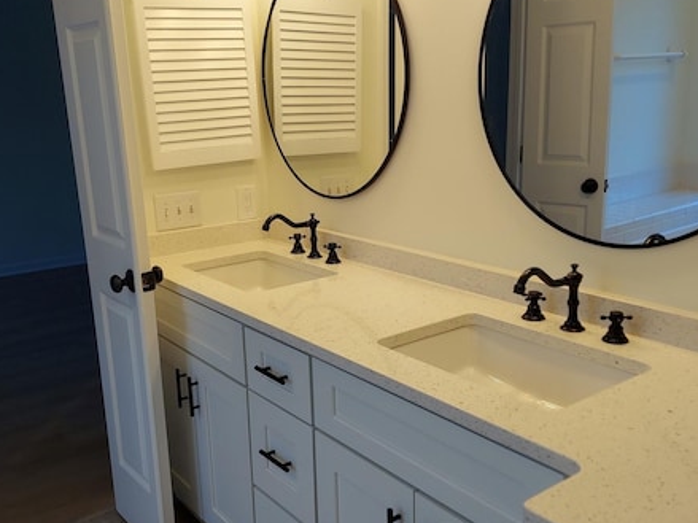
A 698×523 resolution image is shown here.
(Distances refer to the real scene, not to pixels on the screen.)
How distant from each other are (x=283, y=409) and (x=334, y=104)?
105cm

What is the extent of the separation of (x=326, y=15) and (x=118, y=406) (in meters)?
1.42

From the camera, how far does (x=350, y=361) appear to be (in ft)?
4.91

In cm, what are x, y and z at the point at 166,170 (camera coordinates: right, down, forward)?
(-62, -31, 243)

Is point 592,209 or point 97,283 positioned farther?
point 97,283

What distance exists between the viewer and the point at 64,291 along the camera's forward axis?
5.34 meters

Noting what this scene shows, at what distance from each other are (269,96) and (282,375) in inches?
46.6

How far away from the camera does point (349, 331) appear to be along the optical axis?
1673 millimetres

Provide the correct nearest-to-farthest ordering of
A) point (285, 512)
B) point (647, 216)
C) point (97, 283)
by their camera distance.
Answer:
point (647, 216) < point (285, 512) < point (97, 283)

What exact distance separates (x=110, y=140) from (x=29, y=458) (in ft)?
5.33

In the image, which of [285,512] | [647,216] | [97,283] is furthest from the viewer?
[97,283]

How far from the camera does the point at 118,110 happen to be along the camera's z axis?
1833mm

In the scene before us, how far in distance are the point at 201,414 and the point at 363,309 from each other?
0.68 metres

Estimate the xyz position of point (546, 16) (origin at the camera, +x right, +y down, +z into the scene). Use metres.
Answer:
(0.45, -0.56, 1.69)

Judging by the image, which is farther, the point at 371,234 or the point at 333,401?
the point at 371,234

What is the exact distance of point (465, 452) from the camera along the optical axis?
50.1 inches

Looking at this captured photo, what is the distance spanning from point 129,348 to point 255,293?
17.2 inches

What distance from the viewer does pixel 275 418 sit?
1815mm

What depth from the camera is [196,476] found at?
229 centimetres

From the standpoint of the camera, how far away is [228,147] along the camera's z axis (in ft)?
8.24

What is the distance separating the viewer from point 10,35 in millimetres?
5643

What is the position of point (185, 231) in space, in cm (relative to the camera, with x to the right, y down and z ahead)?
(-57, -10, 250)

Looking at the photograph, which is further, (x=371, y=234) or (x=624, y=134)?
(x=371, y=234)
